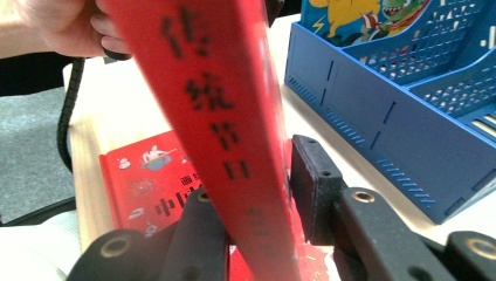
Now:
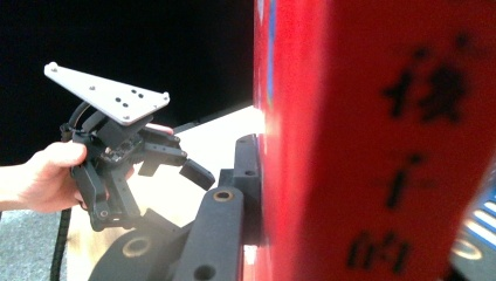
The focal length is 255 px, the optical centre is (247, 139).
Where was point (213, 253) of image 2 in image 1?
moved
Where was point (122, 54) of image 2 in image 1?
out of view
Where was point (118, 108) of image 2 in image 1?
out of view
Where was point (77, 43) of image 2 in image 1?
out of view
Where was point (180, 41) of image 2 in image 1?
out of view
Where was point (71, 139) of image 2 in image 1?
out of view
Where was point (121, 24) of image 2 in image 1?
out of view
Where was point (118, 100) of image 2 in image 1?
out of view
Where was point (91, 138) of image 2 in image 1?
out of view
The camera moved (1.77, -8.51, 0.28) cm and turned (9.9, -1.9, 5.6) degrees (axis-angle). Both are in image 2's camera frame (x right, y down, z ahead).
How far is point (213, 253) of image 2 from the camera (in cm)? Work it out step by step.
Match in image 1: it moved, so can't triangulate
Depth by eye ≈ 5.7 cm
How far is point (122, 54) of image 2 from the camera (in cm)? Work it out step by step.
Match in image 1: out of view, so can't triangulate
Depth by eye ≈ 78.4 cm
